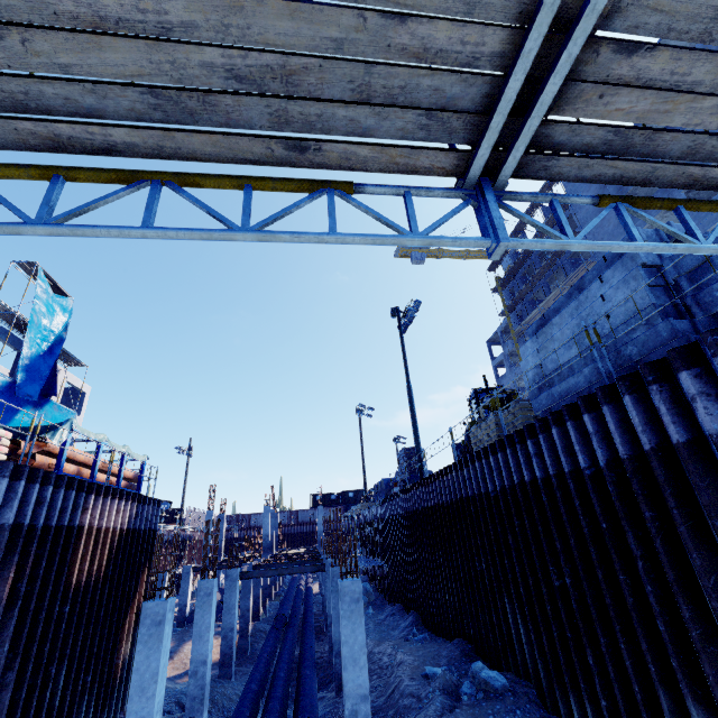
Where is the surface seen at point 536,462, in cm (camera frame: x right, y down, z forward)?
(412, 241, 832)

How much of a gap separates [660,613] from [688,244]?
6018 millimetres

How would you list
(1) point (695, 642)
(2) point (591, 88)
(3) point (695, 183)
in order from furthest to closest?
(1) point (695, 642)
(3) point (695, 183)
(2) point (591, 88)

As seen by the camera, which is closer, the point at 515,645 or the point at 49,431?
the point at 515,645

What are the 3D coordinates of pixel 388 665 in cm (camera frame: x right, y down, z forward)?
(108, 1112, 1301)

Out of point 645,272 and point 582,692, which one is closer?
point 645,272

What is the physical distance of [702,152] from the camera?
232 cm

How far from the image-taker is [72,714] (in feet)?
32.3

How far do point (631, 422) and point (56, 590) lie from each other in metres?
13.8

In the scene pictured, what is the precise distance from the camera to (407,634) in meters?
16.6

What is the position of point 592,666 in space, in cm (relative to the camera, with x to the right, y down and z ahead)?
(440, 579, 675)

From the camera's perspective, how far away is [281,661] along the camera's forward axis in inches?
514

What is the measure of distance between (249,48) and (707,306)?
6.58 metres

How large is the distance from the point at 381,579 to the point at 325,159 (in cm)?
3051

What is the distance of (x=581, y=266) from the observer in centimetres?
3638

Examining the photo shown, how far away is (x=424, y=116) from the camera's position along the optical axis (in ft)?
6.44

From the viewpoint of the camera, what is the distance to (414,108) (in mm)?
1936

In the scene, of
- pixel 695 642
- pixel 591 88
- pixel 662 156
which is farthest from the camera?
pixel 695 642

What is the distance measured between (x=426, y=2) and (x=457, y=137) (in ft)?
2.16

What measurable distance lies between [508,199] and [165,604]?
11.6 m

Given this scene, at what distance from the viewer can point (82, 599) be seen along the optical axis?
34.4 feet

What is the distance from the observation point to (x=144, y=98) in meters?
1.79

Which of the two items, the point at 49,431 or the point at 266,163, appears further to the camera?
the point at 49,431
